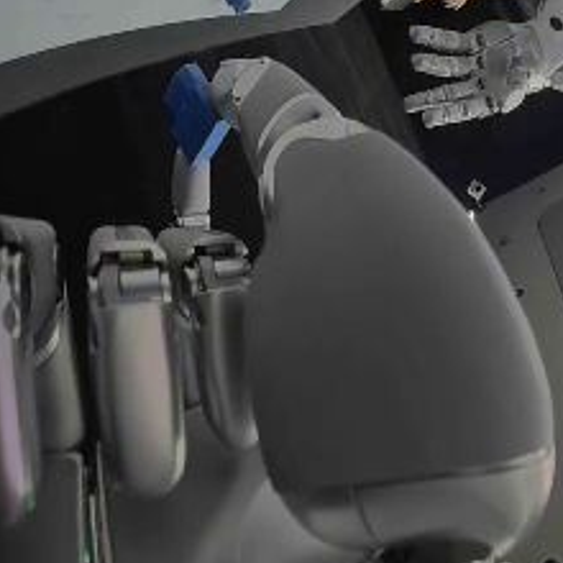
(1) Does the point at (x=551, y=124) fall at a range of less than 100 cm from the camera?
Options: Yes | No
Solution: No
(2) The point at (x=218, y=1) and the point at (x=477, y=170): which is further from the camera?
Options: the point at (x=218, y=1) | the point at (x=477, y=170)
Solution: the point at (x=477, y=170)
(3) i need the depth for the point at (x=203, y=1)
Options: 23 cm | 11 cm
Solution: 23 cm
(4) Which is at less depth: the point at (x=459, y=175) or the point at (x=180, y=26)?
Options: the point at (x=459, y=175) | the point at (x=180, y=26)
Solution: the point at (x=180, y=26)
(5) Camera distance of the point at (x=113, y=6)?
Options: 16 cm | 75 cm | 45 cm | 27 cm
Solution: 16 cm
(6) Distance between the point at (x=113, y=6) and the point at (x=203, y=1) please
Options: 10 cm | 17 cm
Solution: 10 cm
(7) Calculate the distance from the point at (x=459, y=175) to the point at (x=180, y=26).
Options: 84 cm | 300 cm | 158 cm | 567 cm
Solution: 300 cm
